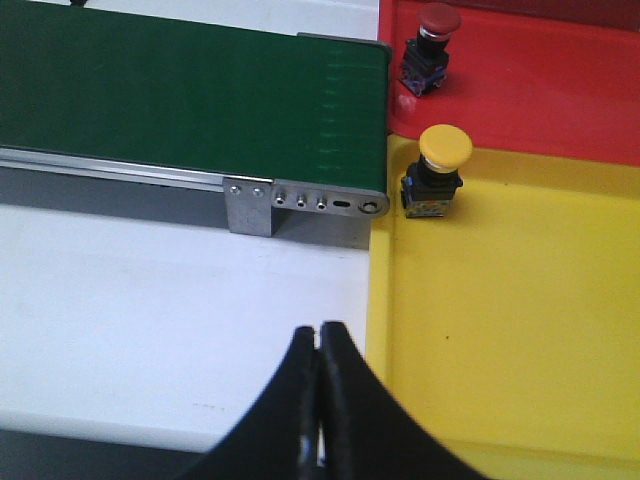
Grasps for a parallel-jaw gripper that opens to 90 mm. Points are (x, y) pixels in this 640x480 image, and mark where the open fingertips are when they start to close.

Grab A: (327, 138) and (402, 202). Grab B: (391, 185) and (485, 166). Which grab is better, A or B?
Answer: B

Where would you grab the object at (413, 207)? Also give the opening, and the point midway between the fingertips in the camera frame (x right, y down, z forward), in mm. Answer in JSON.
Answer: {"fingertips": [[399, 156], [475, 184]], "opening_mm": 60, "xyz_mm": [90, -44, 371]}

